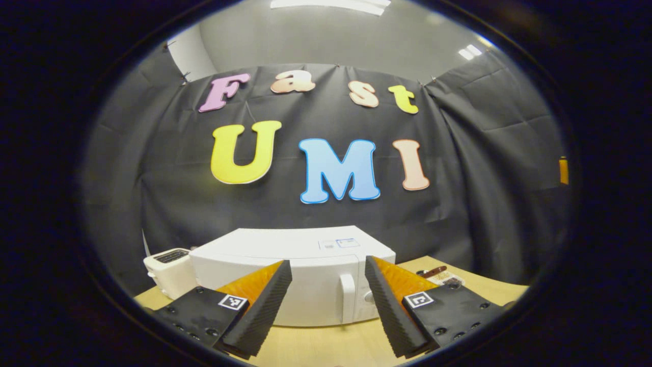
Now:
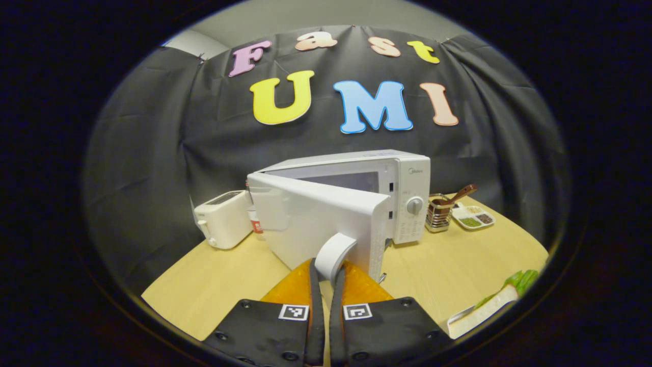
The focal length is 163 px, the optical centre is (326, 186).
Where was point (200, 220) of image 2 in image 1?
[150, 272]
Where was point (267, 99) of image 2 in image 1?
[227, 150]
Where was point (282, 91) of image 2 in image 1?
[244, 143]
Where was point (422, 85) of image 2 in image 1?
[395, 143]
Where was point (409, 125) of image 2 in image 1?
[376, 193]
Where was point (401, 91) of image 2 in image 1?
[371, 152]
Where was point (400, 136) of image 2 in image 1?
[365, 206]
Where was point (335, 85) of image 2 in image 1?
[301, 144]
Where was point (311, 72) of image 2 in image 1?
[279, 124]
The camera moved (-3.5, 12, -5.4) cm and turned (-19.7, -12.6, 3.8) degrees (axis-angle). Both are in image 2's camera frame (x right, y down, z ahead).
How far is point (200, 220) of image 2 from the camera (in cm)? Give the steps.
Match in image 1: (150, 272)
Lens distortion: too large to triangulate
Estimated depth ~ 42.8 cm
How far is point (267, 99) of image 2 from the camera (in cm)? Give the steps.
Match in image 1: (227, 150)
Lens distortion: too large to triangulate
Estimated depth ~ 67.5 cm
